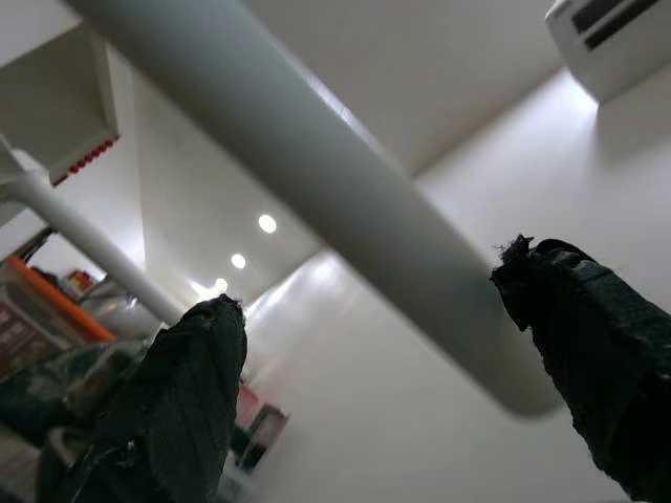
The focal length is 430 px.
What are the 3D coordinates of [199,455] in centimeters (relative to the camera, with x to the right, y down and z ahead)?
(-2.4, 3.6, 7.4)

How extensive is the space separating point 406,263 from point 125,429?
0.061 metres

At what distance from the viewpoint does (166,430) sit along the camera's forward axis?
0.206ft

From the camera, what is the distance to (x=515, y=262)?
0.314ft

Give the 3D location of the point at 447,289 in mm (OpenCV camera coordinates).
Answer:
(25, 10, 97)

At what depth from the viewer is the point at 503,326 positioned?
100mm

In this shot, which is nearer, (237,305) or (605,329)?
(605,329)

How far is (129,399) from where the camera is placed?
0.219ft

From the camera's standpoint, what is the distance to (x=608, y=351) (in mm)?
69

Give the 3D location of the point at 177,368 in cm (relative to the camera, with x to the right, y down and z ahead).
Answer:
(-2.6, 2.0, 6.9)

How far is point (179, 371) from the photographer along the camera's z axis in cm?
6.9

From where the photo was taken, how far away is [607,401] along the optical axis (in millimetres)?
70

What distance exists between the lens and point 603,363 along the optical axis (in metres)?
0.070

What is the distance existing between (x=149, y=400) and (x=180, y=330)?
0.071 feet

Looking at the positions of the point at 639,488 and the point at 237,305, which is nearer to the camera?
the point at 639,488

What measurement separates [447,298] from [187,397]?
0.193ft

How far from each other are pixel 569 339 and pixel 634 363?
17 mm

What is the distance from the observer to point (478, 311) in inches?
3.89

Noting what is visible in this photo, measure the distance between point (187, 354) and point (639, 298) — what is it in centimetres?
7.7
